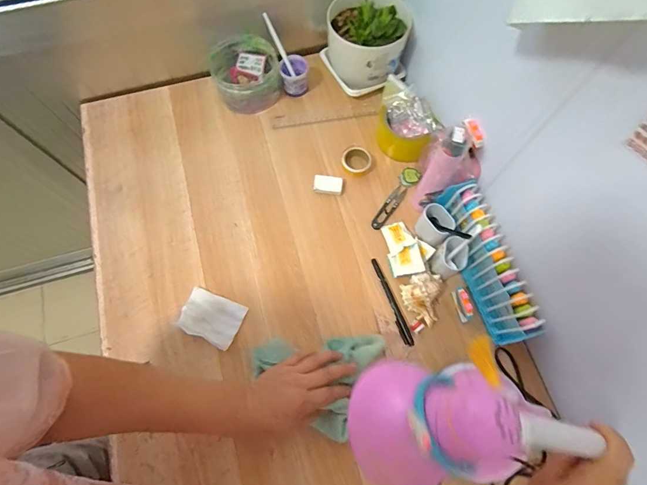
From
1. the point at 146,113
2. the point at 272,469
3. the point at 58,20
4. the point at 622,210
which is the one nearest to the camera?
the point at 622,210

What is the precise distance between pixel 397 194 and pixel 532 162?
8.53 inches

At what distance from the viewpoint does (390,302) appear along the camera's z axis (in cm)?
53.1

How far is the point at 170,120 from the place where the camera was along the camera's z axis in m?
0.651

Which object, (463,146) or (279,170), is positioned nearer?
(463,146)

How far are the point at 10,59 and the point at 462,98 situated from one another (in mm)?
719

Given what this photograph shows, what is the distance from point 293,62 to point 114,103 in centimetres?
33.8

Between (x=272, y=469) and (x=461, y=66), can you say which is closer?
(x=272, y=469)

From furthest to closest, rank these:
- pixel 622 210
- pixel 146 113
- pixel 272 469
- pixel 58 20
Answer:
pixel 146 113 → pixel 58 20 → pixel 272 469 → pixel 622 210

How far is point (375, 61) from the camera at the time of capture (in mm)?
586

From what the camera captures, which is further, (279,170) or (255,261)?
(279,170)

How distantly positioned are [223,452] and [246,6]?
69.6 centimetres

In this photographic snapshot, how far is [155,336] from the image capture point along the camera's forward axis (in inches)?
20.63

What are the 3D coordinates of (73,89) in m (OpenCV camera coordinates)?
(-0.458, -0.280, 0.656)

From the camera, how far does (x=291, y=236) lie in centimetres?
57.0

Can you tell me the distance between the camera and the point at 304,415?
0.435 meters

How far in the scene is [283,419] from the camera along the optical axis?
0.427 metres

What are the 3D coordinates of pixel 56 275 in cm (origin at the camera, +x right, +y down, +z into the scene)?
(-97.4, 12.1, 130.5)

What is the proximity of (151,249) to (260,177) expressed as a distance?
0.211 metres

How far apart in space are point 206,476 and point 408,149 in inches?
22.56

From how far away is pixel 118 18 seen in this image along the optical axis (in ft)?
1.816

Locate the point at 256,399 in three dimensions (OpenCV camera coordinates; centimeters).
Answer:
(-8.2, 19.2, 42.9)

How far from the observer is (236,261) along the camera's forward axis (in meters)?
0.560
